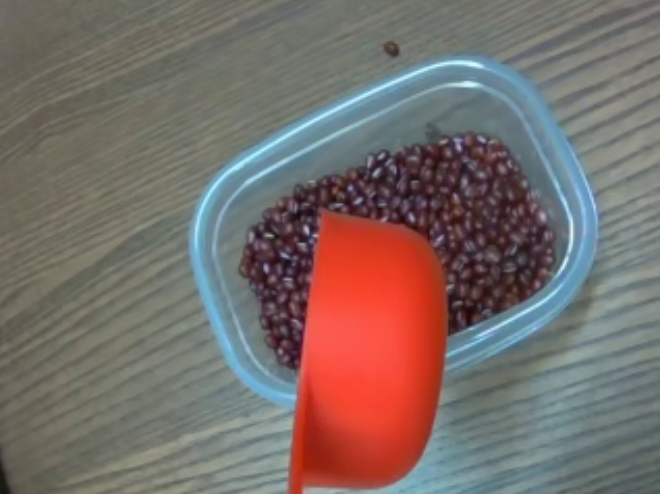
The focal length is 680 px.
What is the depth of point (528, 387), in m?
0.319
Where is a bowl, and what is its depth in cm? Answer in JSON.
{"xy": [459, 94], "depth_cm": 27.9}
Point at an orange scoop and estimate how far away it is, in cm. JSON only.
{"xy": [376, 322], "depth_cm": 12.4}
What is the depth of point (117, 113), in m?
0.395
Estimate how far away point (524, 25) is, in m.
0.336
